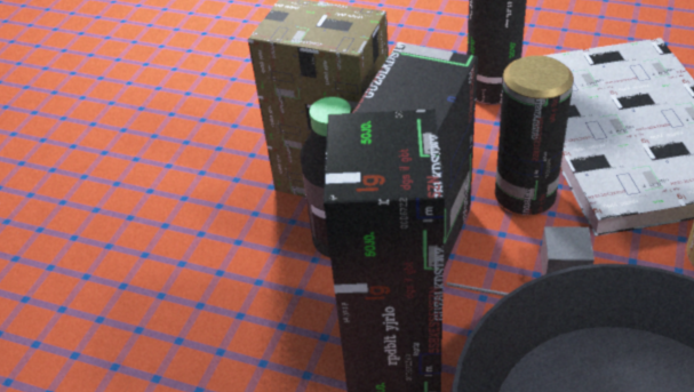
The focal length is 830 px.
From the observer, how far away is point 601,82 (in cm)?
79.6

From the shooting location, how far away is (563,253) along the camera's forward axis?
627 millimetres

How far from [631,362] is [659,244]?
0.126 m

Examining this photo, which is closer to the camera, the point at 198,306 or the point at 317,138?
the point at 317,138

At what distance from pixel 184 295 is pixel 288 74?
196 mm

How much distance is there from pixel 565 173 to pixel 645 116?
0.323 ft

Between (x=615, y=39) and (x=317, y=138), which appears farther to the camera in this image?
(x=615, y=39)

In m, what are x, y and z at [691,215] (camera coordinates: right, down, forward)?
(0.288, 0.016, 0.686)

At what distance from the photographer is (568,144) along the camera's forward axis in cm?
73.6

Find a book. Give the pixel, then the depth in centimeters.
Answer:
(637, 136), 73.7 centimeters

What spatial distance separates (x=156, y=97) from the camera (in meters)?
0.862

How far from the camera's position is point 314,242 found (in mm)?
690

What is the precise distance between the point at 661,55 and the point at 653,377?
14.79 inches

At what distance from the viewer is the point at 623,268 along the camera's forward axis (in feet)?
1.967

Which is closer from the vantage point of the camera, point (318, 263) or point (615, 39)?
point (318, 263)

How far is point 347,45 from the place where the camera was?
0.619 m

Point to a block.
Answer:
(565, 248)

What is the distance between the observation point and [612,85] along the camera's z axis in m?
0.793

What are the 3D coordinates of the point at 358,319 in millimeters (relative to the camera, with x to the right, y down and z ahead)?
(7, 77, 514)
